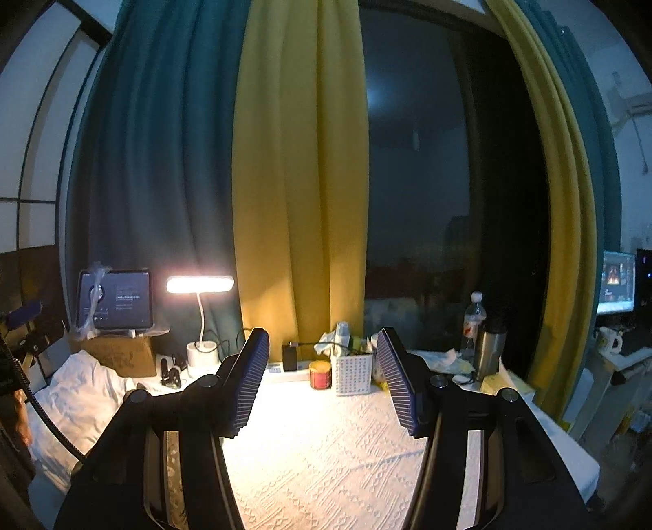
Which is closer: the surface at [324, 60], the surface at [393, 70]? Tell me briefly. the surface at [324, 60]
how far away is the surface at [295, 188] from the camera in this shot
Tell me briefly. Maybe 0.554m.
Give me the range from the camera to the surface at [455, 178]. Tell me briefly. I'd say 0.860m.
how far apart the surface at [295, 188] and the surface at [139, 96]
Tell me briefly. Around 0.572m, point to point.
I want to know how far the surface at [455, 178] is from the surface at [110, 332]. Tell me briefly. I'd say 1.252m.
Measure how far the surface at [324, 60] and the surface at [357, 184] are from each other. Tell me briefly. Just about 0.346m.
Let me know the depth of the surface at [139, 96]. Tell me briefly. 0.448m.
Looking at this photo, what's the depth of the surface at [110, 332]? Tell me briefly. The surface at [110, 332] sits about 0.451m away.
